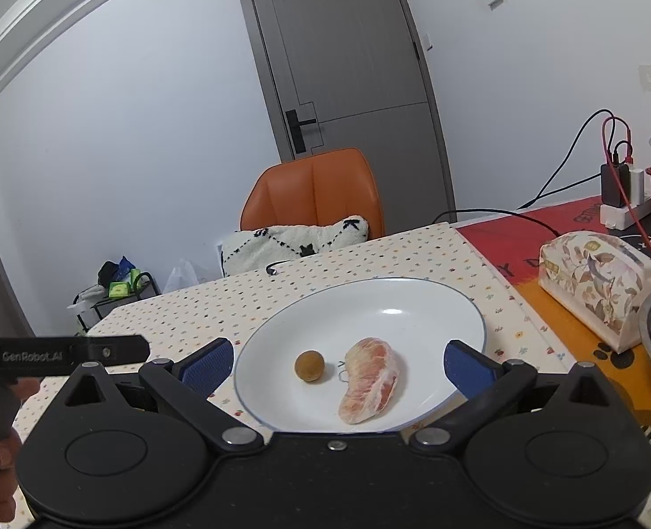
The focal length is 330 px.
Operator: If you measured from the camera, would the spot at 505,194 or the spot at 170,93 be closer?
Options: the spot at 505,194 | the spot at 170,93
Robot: the spot at 505,194
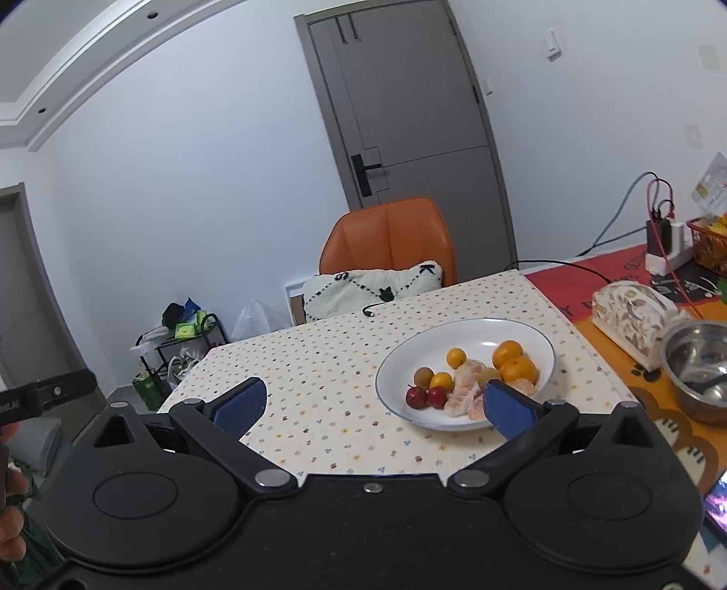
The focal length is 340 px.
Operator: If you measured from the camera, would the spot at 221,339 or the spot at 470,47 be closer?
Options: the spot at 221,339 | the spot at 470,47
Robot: the spot at 470,47
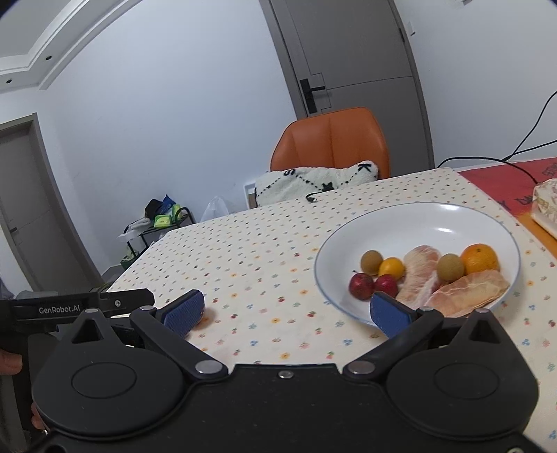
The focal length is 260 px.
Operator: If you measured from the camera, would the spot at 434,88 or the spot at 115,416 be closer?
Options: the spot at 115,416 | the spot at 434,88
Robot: the spot at 115,416
